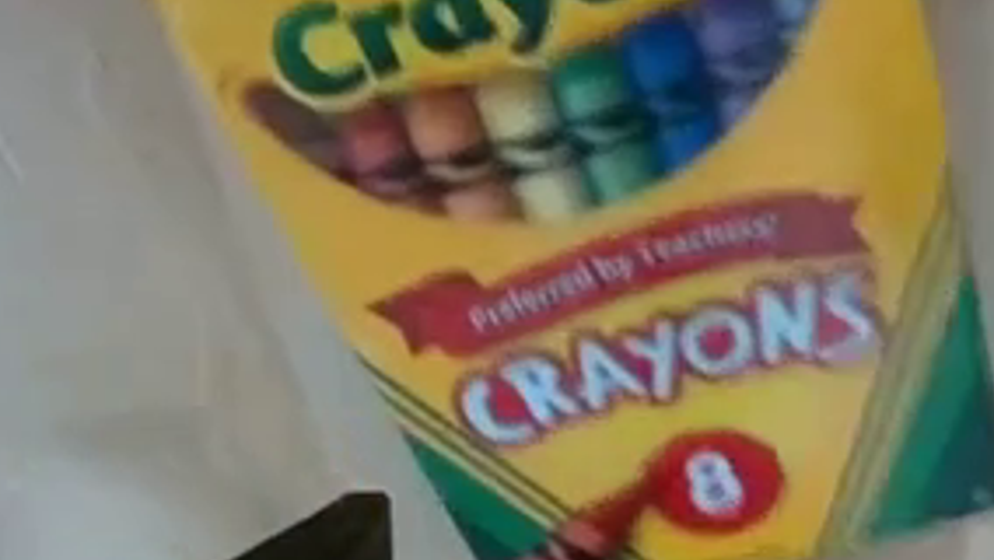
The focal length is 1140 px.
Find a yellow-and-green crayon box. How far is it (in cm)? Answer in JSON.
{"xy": [551, 33], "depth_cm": 11.1}
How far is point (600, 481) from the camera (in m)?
0.14
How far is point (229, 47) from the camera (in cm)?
11.3
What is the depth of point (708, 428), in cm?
13.9
